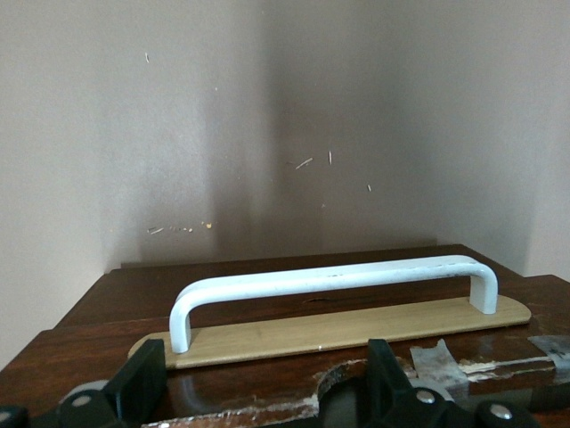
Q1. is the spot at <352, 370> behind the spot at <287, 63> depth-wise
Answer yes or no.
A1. No

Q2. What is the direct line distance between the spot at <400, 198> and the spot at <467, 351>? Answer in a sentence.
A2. Between the spot at <400, 198> and the spot at <467, 351>, the distance is 181 millimeters.

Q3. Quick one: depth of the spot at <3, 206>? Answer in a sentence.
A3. The scene depth at the spot at <3, 206> is 277 millimeters.

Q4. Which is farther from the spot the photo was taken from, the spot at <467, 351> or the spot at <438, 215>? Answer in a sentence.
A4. Between the spot at <467, 351> and the spot at <438, 215>, the greater distance from the camera belongs to the spot at <438, 215>.

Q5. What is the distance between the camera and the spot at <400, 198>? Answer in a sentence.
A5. In this image, the depth of the spot at <400, 198> is roughly 324 millimeters.

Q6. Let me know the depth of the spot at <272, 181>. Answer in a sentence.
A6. From where the picture was taken, the spot at <272, 181> is about 303 millimeters away.

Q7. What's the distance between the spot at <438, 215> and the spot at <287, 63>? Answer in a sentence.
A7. Going straight from the spot at <438, 215> to the spot at <287, 63> covers 199 millimeters.

